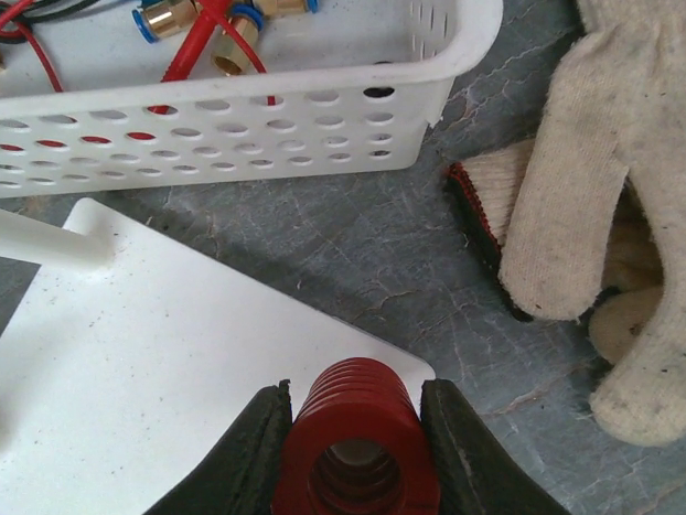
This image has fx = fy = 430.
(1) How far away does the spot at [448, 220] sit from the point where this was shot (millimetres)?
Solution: 174 millimetres.
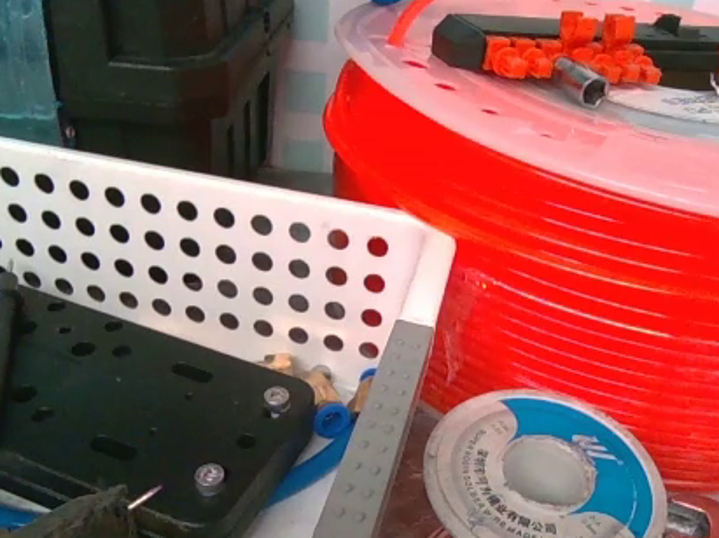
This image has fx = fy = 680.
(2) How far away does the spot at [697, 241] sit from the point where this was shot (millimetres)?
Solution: 188 millimetres.
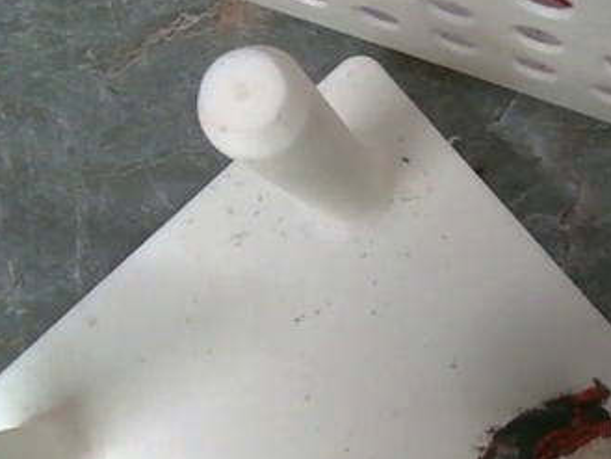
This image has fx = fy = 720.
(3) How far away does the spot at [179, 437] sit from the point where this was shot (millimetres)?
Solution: 142 millimetres.
